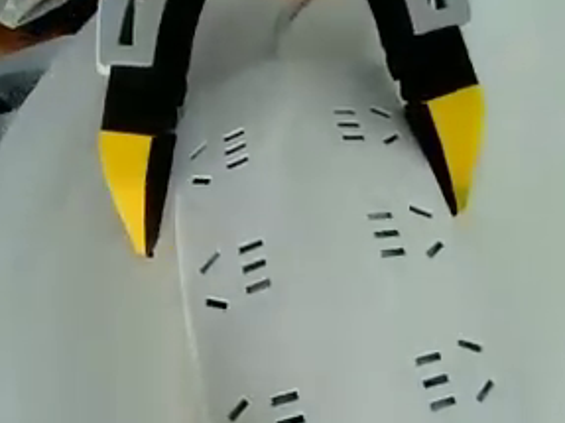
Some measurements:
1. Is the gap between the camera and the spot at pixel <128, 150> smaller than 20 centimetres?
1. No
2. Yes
2
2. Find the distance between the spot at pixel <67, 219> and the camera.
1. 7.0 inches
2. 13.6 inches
1
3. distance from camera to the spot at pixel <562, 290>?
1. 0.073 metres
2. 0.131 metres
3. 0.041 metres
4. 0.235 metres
2
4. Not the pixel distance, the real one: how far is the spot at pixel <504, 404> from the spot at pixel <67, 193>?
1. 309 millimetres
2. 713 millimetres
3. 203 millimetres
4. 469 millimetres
3
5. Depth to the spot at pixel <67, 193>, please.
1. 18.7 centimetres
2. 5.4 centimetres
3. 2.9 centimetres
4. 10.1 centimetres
1
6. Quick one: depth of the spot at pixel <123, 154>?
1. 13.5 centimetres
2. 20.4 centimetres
1
